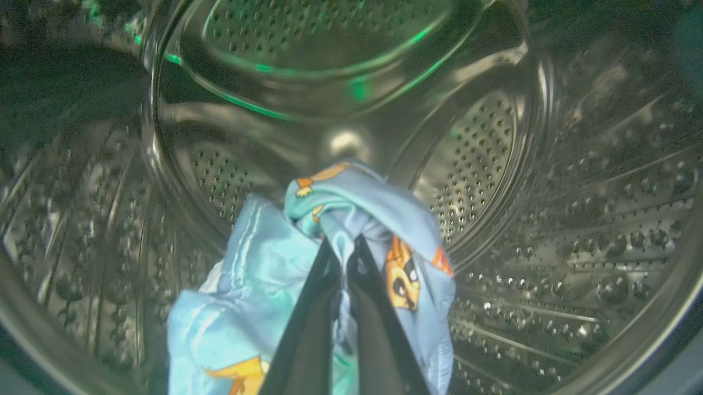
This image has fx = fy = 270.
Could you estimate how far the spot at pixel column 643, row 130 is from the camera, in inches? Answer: 10.3 inches
